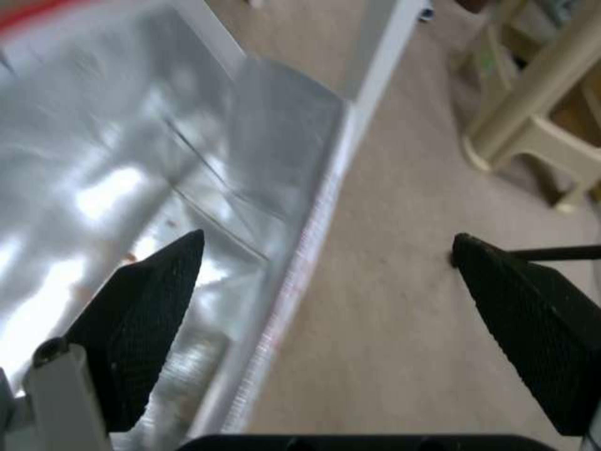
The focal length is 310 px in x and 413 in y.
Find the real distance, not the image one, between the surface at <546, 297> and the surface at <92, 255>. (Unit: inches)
18.9 inches
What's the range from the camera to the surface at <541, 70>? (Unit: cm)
66.9 centimeters
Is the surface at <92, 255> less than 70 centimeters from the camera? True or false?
true
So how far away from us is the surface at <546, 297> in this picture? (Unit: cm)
8.0 centimeters
